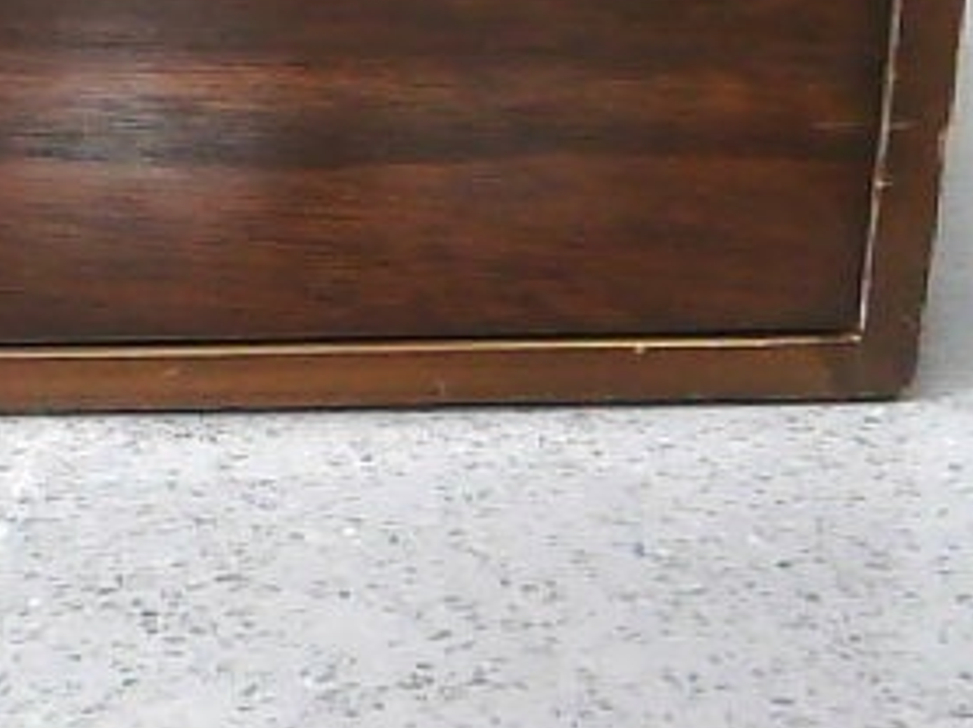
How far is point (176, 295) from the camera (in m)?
0.339
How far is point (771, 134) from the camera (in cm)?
32.8
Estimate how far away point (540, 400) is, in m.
0.346
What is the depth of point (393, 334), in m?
0.344
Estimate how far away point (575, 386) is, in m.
0.345
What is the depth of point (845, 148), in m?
0.329
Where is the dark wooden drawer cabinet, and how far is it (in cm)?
(589, 8), 31.9 cm
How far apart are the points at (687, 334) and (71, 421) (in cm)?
12.4
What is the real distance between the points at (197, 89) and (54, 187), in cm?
3.4
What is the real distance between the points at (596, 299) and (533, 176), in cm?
2.8
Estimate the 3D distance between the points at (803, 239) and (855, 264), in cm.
1.2
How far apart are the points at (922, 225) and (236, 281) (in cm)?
13.4
